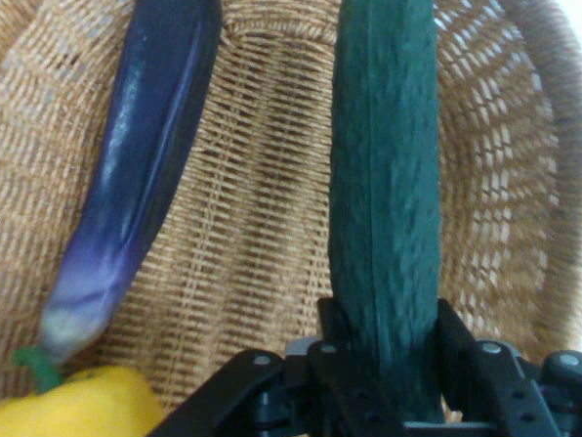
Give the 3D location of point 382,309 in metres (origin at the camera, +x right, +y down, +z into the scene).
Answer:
(0.024, 0.024, 0.154)

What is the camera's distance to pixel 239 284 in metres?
0.290

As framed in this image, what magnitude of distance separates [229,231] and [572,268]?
0.153 m

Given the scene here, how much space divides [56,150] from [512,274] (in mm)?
221

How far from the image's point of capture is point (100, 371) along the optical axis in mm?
242

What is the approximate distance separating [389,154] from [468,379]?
6.0 cm

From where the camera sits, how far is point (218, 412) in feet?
0.366

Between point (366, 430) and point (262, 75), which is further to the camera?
point (262, 75)

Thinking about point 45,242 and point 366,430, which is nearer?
point 366,430

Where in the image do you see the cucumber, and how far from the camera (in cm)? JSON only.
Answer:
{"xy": [384, 196], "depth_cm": 15.6}

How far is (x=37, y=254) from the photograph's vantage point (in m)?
0.283

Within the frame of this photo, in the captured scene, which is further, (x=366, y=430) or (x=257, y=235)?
(x=257, y=235)

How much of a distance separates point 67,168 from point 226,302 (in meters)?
0.102

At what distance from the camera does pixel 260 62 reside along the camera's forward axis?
307mm

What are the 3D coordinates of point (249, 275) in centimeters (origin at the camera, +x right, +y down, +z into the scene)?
(-2.1, 2.8, 29.1)

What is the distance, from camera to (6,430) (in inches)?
8.33

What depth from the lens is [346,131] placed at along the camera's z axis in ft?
0.538

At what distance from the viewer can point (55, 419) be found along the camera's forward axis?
215 millimetres
